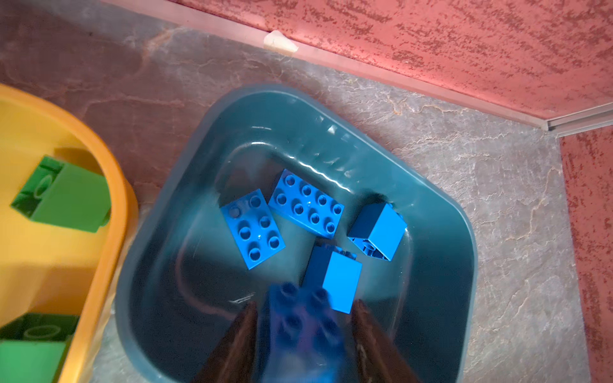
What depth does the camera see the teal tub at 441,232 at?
approx. 21.1 cm
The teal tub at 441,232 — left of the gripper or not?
no
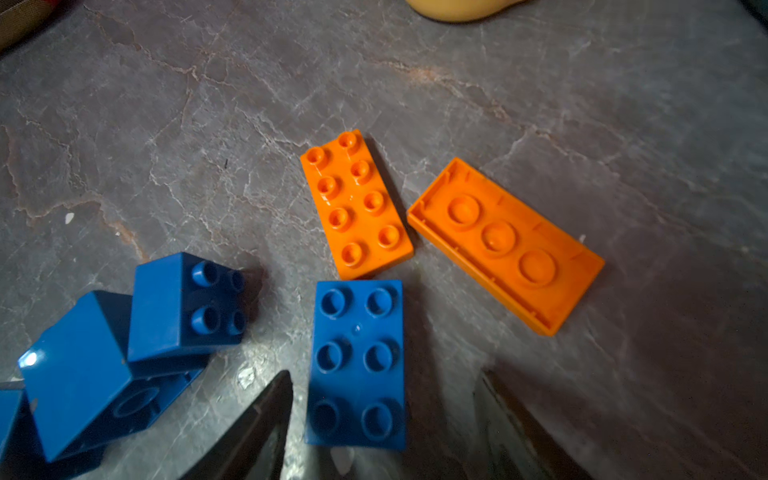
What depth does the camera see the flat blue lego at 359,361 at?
approx. 8.9 cm
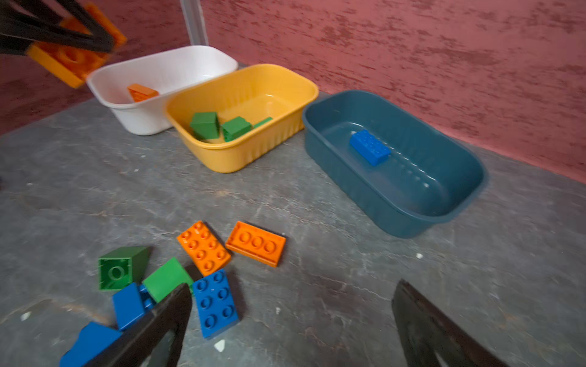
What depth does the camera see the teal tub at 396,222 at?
approx. 23.8 cm
